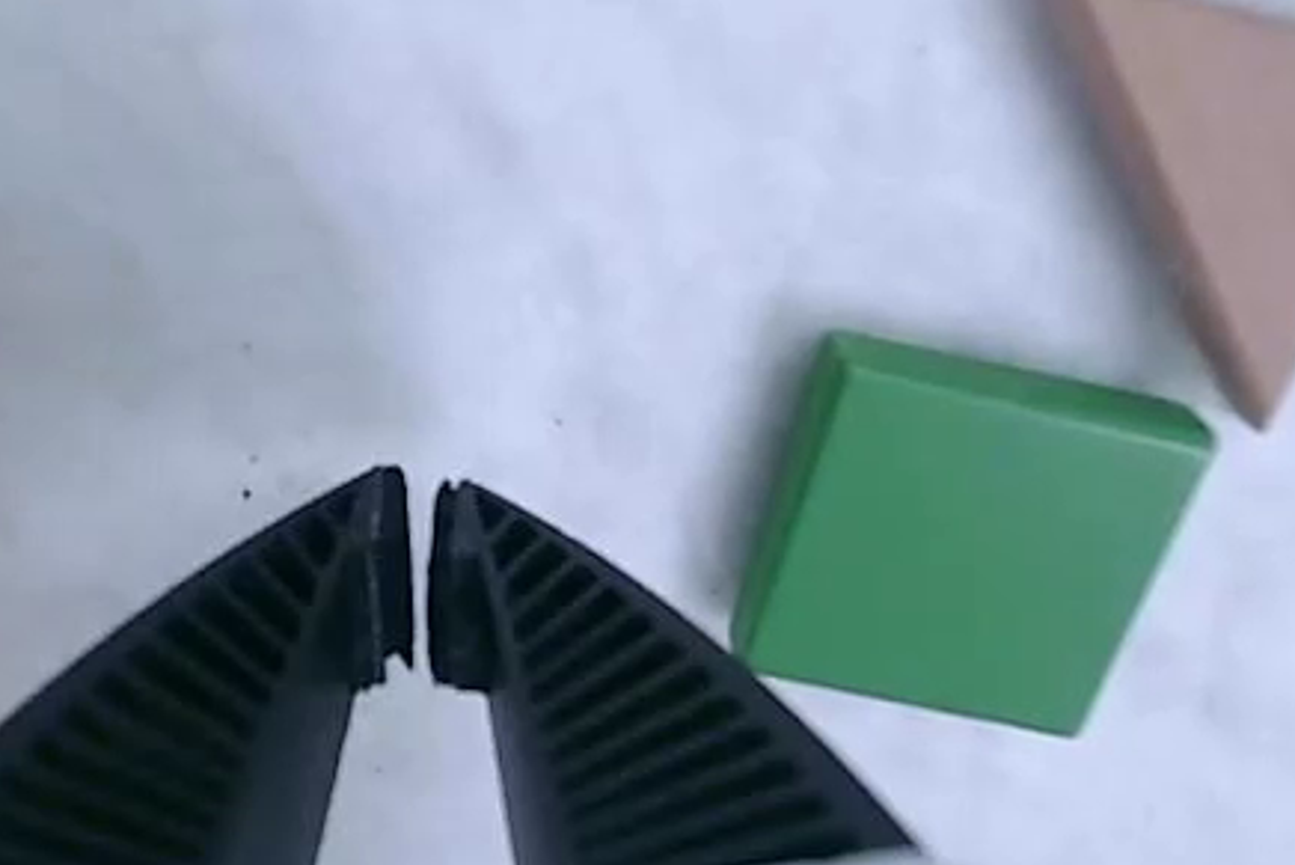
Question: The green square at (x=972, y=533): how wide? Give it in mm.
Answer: 37

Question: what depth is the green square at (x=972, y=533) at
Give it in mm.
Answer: 127

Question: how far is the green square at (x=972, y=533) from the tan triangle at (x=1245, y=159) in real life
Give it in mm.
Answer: 41

